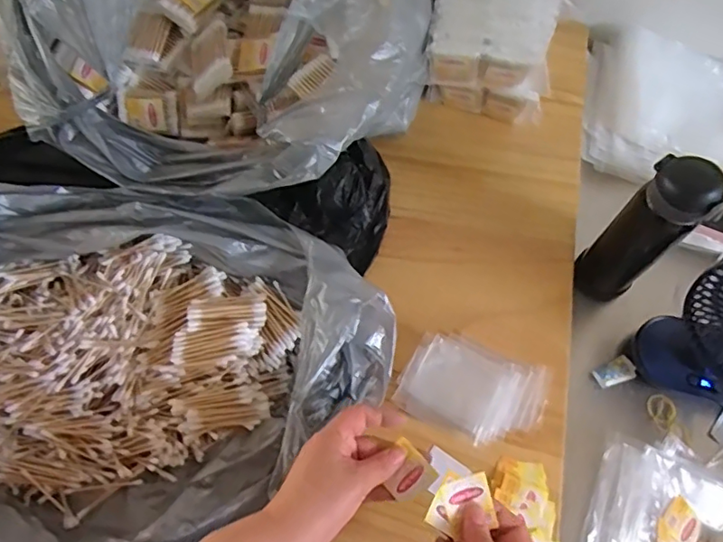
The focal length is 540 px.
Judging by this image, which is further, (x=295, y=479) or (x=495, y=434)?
(x=495, y=434)

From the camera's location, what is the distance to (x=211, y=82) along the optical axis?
627 millimetres

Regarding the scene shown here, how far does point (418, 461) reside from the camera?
1.457 feet

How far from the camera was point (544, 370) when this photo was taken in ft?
1.858

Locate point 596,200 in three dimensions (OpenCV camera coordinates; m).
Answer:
(0.311, -0.093, 0.711)

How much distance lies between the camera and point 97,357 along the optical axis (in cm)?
52.9

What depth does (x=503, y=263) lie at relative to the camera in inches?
25.67

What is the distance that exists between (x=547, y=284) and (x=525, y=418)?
16.7 centimetres

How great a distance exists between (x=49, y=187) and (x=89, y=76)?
0.163 metres

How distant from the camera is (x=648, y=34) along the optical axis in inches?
30.74

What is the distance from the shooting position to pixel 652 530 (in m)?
0.519

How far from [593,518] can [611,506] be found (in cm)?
2.5

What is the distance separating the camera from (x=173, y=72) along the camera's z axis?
0.686 meters

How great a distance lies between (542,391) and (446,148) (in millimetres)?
334

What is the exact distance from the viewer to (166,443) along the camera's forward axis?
493 mm

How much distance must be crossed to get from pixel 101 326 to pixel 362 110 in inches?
13.19

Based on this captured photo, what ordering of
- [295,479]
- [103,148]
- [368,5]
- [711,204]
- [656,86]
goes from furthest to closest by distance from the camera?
1. [656,86]
2. [103,148]
3. [368,5]
4. [711,204]
5. [295,479]

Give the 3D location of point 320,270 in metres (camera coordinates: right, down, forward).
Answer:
(-0.040, 0.000, 0.527)

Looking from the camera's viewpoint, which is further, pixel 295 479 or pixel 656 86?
pixel 656 86

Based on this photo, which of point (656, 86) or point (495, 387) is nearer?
point (495, 387)

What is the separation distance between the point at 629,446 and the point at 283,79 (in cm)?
54.0

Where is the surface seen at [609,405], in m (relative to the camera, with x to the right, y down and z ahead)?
(0.292, 0.158, 0.631)

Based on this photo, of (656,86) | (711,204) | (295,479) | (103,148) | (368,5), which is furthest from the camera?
(656,86)
